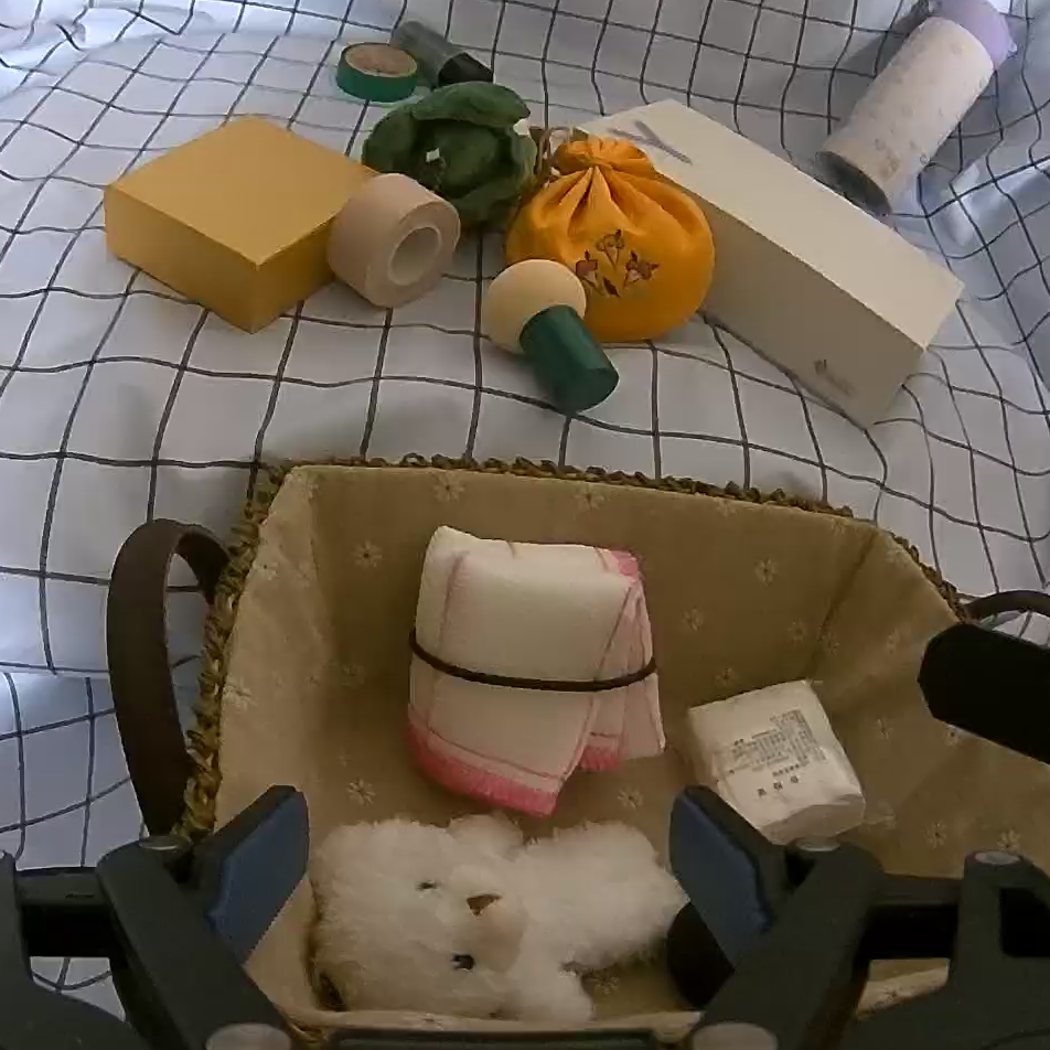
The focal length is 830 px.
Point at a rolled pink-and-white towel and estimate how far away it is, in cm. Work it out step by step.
Pixel: (533, 665)
Edge pixels: (521, 813), (557, 544)
Apparent size = sqrt((557 - 521)^2 + (813 - 544)^2) = 271 px
Real size ≈ 8.2 cm
Depth = focal length * real size / apparent size = 830 * 8.2 / 271 = 25.1 cm
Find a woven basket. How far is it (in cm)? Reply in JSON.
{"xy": [312, 599], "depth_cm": 23.9}
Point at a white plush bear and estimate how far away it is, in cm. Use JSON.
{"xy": [478, 919], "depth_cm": 18.9}
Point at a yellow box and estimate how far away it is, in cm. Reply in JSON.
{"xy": [235, 218], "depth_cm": 26.0}
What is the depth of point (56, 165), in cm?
30.4
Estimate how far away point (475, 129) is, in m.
0.290
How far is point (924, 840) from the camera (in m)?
0.235
